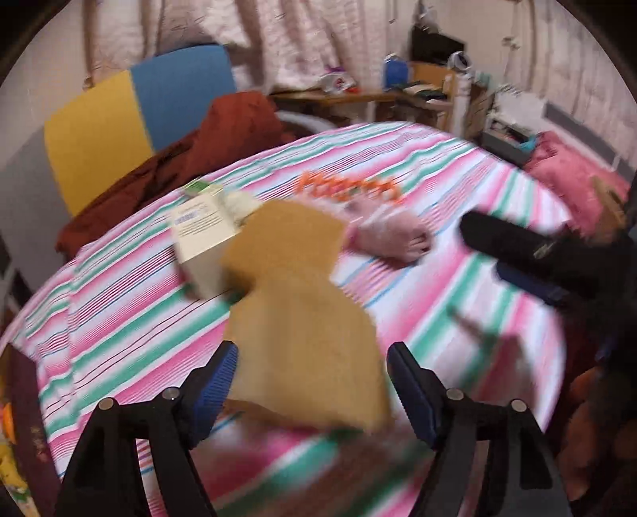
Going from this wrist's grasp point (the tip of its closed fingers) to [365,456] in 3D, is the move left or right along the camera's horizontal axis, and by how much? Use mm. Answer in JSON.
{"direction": "right", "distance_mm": 32}

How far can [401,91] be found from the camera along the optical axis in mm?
1177

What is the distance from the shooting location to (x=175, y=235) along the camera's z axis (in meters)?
0.186

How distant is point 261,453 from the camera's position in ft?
0.389

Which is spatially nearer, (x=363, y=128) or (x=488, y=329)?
(x=488, y=329)

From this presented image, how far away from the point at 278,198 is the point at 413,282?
0.197m

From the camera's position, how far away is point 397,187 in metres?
0.305

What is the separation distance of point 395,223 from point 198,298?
18.3 centimetres

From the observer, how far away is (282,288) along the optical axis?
0.430 feet

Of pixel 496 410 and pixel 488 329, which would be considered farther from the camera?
pixel 488 329

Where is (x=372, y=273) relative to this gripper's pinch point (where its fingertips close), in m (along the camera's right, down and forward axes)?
(0.052, -0.039, 0.079)

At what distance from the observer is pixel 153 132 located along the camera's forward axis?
58.8 cm

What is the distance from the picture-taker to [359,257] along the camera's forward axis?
22.3 cm

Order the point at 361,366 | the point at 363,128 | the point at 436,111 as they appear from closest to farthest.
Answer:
the point at 361,366
the point at 363,128
the point at 436,111

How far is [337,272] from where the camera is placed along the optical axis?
213 millimetres

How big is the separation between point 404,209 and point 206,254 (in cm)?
17.4

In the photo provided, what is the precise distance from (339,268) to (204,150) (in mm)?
338

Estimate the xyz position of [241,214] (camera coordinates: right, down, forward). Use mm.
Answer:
(-61, -54, 198)

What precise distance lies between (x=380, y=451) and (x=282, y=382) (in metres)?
0.081

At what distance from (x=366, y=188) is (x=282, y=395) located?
11.01 inches

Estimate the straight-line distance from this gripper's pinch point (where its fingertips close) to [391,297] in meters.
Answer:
0.091

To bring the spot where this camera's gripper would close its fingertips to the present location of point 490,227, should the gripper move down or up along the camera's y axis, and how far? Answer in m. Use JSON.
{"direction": "up", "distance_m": 0.053}

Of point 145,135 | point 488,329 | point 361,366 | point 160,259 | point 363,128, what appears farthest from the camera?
point 145,135

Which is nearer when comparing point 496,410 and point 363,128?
point 496,410

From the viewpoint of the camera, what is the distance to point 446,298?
18.5 centimetres

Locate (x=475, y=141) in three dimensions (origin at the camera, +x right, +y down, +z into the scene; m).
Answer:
(1.600, -1.340, 1.719)

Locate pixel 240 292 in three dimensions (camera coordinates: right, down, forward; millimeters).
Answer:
(-63, 13, 204)
